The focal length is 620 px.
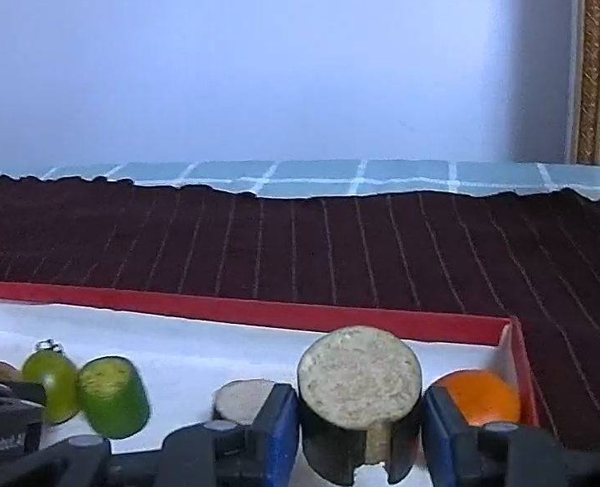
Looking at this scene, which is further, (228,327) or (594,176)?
(594,176)

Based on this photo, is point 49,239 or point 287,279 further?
point 49,239

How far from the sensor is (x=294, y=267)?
1.348ft

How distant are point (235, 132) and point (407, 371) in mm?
803

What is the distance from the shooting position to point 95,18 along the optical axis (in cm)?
90.2

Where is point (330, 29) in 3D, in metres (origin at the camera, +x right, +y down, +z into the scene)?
(0.037, -0.289, 0.798)

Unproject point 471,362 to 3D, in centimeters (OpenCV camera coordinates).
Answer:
(8.0, 5.6, 28.0)

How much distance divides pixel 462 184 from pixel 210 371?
0.332 meters

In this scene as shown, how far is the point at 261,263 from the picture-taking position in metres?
0.418

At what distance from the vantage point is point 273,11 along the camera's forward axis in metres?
0.812

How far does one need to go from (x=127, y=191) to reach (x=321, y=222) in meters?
0.207

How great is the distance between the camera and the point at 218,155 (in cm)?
93.0

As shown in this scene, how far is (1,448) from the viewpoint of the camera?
5.70 inches

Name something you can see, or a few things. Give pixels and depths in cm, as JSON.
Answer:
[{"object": "dark striped cloth", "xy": [298, 245], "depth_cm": 43.8}, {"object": "orange", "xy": [481, 394], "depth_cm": 22.2}]

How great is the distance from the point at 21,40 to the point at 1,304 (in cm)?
80.2

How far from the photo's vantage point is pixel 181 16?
2.811 ft

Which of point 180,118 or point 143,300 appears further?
point 180,118

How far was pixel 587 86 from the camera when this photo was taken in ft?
2.012
